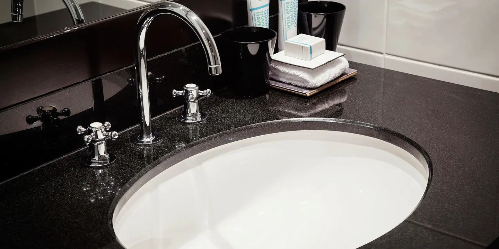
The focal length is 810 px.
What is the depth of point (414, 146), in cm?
102.9
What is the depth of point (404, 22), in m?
1.200
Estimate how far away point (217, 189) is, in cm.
106.2
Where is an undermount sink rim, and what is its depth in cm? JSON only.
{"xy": [265, 130], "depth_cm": 108.7}
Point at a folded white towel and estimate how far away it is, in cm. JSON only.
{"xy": [308, 73], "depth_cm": 115.1}
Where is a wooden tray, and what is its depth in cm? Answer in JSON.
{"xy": [310, 90], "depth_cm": 115.9}
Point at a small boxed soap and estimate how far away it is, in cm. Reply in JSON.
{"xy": [304, 47], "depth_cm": 115.4}
